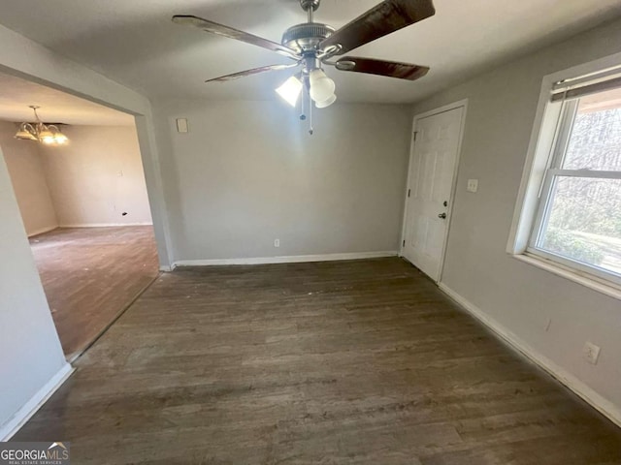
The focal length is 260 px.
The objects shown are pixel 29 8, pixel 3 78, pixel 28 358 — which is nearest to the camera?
pixel 29 8

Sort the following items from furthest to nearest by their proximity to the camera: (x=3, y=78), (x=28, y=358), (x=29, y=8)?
(x=3, y=78), (x=28, y=358), (x=29, y=8)

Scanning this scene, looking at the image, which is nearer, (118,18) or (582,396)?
(118,18)

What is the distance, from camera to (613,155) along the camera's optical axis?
158cm

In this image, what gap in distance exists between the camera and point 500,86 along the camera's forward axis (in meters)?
2.19

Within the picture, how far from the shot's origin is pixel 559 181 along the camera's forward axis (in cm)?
190

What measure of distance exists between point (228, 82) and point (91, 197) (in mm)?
5499

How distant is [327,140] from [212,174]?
5.26ft

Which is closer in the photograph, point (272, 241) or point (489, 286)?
point (489, 286)

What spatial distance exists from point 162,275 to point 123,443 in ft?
7.61

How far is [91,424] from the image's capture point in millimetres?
1507

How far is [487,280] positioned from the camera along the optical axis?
2.43 m

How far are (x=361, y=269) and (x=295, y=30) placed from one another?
294 cm

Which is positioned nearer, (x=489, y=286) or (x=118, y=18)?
(x=118, y=18)

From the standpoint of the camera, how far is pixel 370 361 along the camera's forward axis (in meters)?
1.98

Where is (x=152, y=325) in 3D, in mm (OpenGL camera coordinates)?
(-1465, -870, -2426)

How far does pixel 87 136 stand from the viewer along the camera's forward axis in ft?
18.9

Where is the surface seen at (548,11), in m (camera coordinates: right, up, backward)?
(1.26, 1.17, -1.38)

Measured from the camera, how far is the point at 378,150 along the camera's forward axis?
368 cm

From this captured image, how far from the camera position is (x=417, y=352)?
6.79ft

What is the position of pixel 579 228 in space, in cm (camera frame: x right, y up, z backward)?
(183, 3, -178)

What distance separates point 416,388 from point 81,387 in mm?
2250

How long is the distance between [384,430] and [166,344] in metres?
1.78
